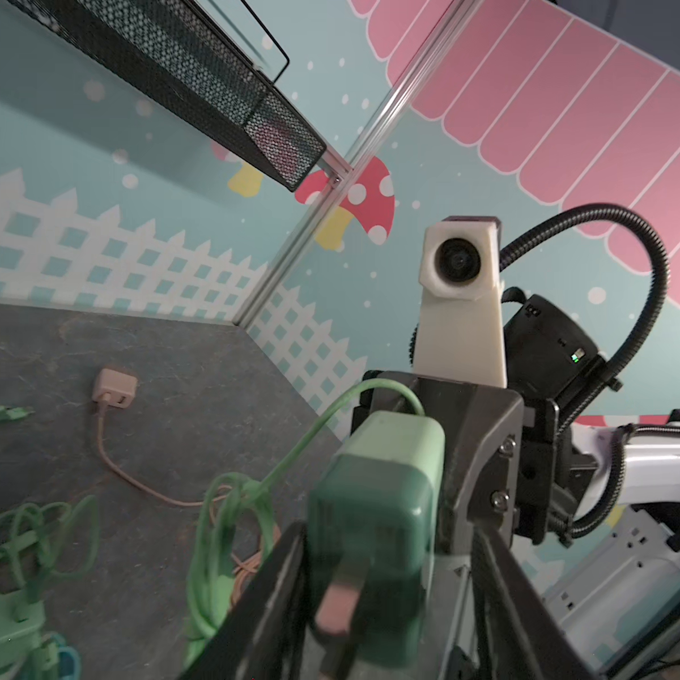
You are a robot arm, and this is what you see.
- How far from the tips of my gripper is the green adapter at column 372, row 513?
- 2.3 cm
